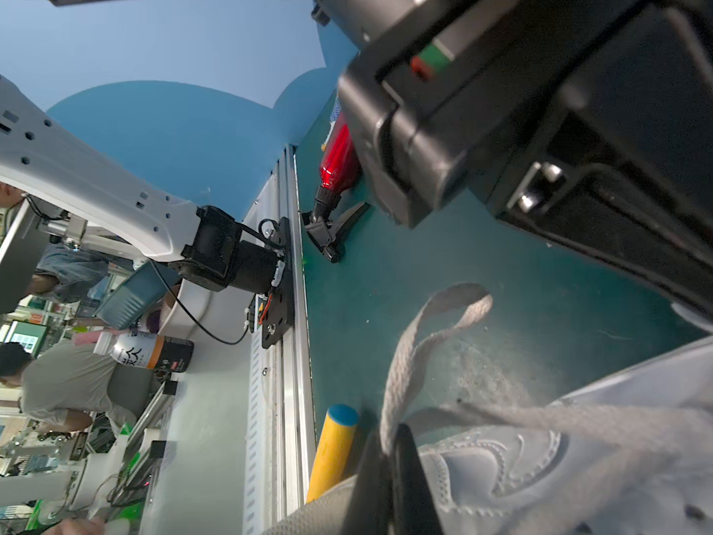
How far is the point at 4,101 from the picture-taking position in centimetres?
27.4

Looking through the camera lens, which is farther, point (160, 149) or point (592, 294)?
point (160, 149)

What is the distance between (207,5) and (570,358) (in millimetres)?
671

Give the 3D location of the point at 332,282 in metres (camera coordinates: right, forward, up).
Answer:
(-0.025, 0.390, -0.014)

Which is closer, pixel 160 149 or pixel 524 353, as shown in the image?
pixel 524 353

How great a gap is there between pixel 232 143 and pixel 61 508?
0.821 meters

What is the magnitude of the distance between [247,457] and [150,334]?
459 mm

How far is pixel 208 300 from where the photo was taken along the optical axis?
80.3cm

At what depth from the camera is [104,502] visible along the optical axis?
0.831 m

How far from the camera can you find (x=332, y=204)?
1.327ft

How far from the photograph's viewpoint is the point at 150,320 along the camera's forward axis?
2.717 ft

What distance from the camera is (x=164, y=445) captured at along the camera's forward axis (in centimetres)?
73.0

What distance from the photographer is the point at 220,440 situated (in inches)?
20.03

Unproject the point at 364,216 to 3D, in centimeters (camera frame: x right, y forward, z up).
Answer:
(1.1, 37.6, 5.5)

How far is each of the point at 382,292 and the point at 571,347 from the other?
16.7 cm

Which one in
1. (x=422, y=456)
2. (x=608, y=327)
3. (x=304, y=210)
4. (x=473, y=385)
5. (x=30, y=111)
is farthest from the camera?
(x=304, y=210)

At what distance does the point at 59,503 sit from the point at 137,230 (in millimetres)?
814

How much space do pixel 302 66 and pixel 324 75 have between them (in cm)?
4.1

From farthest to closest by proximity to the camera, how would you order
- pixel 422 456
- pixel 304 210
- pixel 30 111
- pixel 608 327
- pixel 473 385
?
pixel 304 210 > pixel 30 111 > pixel 473 385 > pixel 422 456 > pixel 608 327

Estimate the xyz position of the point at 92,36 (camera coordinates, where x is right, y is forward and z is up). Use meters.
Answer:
(-0.414, 0.552, 0.343)

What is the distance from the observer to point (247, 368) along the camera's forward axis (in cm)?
50.9

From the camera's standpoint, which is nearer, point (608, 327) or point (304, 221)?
point (608, 327)

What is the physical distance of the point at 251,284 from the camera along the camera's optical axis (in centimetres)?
47.6
